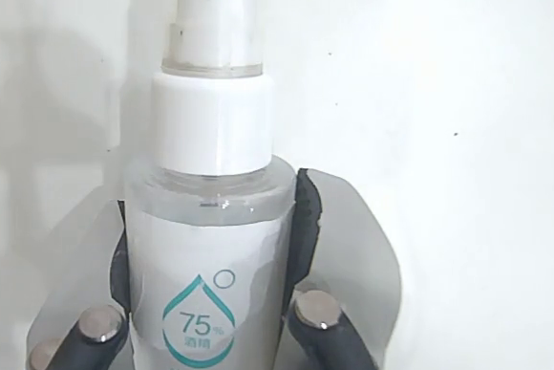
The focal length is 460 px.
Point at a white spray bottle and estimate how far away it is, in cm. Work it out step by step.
Location: (206, 206)
Opposite edges: (125, 200), (289, 217)
Apparent size = √((289 − 125)² + (217 − 200)²) = 165 px
Real size ≈ 3.7 cm
Distance = focal length × real size ÷ apparent size = 460 × 3.7 ÷ 165 = 10.3 cm
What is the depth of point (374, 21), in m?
0.127
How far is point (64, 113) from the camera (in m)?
0.138
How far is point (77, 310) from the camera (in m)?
0.094
